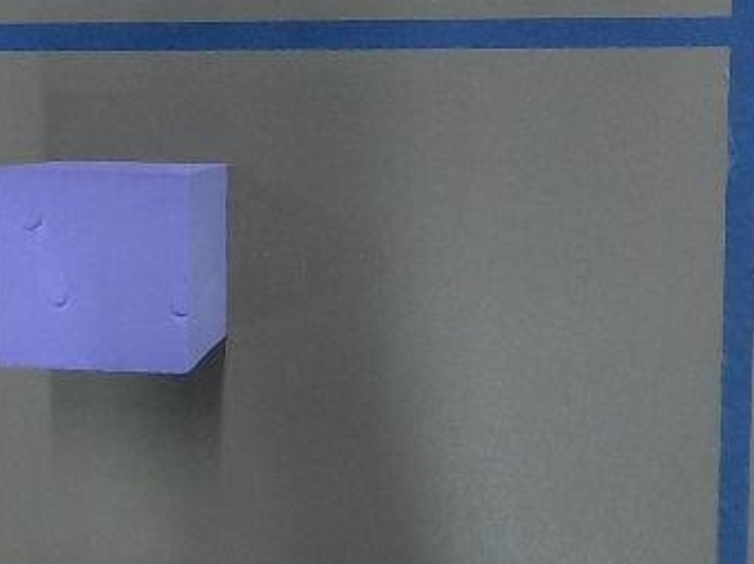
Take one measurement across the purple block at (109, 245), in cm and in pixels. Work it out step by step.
Real span ~ 6.2 cm
Edge pixels: (109, 162), (109, 370)
Span in the image = 370 - 162 = 208 px
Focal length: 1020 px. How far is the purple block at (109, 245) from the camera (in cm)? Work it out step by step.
Depth = focal length * real span / span in the image = 1020 * 6.2 / 208 = 30.4 cm
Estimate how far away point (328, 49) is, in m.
0.351
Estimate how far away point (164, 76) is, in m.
0.358
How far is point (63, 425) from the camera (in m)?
0.368
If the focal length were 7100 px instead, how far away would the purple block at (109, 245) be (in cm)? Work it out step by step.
Depth = focal length * real span / span in the image = 7100 * 6.2 / 208 = 211.6 cm
